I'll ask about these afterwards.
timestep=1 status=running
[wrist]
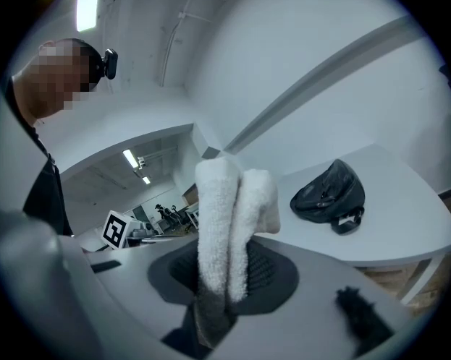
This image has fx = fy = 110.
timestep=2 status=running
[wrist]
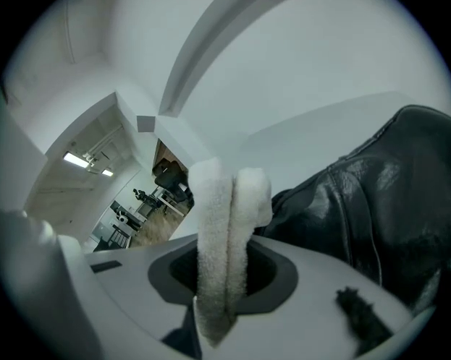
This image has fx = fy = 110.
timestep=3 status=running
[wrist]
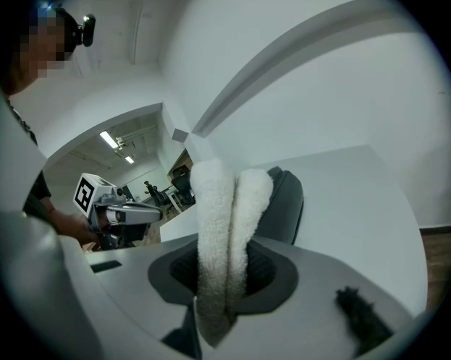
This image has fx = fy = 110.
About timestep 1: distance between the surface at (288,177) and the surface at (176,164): 446.1 centimeters
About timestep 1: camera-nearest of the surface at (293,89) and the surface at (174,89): the surface at (293,89)
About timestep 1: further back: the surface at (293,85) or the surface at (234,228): the surface at (293,85)
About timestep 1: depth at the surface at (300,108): 79.3 centimeters
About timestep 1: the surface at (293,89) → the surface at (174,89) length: 209.6 centimeters
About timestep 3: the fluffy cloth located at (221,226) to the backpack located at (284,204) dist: 17.5 centimeters
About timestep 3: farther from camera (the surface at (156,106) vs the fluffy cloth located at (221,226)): the surface at (156,106)
